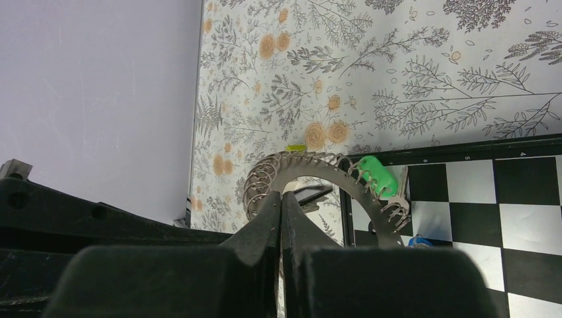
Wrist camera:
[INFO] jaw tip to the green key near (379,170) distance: 17.4 cm
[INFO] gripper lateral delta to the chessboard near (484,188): right: 16.7 cm
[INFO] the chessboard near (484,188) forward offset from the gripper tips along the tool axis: 5.3 cm
